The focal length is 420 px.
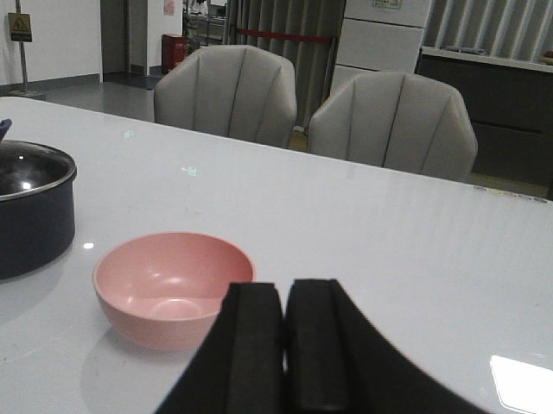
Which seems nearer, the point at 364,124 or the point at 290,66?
the point at 364,124

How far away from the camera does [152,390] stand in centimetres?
31.8

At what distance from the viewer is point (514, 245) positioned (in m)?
0.636

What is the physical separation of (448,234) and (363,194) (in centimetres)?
16.1

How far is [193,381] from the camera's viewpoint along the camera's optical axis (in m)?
0.075

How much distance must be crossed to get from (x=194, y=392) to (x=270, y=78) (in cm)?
141.0

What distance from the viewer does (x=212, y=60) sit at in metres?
1.468

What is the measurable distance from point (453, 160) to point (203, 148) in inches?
28.90

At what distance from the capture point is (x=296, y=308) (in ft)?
0.330

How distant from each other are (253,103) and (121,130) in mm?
612

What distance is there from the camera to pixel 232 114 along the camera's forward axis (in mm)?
1494

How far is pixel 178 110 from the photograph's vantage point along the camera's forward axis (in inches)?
56.97

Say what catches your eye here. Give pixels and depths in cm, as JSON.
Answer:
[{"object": "bowl", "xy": [168, 285], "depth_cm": 40.9}]

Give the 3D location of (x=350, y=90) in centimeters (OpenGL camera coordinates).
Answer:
(23.8, 33.1, -132.8)

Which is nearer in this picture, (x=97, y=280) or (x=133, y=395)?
(x=133, y=395)

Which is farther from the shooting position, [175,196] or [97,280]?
[175,196]

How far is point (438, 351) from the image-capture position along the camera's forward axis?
39.9 cm

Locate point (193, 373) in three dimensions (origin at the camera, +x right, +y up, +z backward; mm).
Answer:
(-15, -32, -77)
